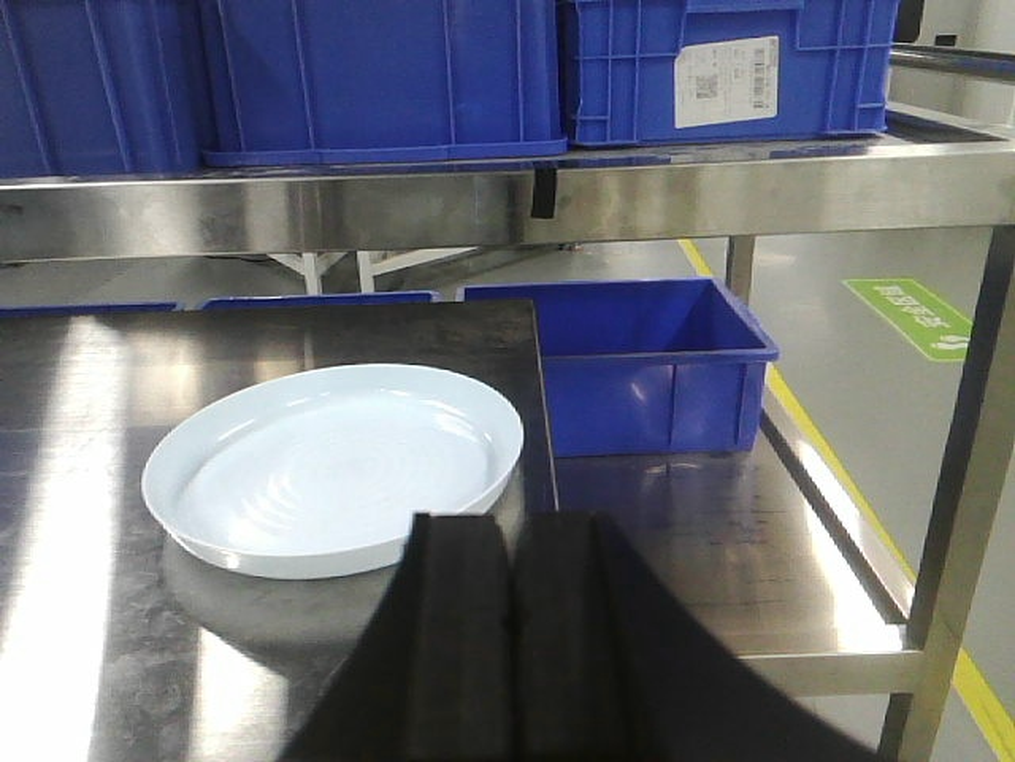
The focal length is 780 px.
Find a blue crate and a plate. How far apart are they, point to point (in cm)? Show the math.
Blue crate: at (654, 364), depth ≈ 108.8 cm
Plate: at (302, 475), depth ≈ 39.9 cm
Difference across the image ≈ 31.2 cm
Depth difference = 108.8 - 39.9 = 68.9 cm
Straight-line distance = √(difference across the image² + depth difference²) = √(31.2² + 68.9²) = 75.6 cm
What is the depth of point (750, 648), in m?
0.81
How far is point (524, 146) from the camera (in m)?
0.74
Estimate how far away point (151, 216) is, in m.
0.60
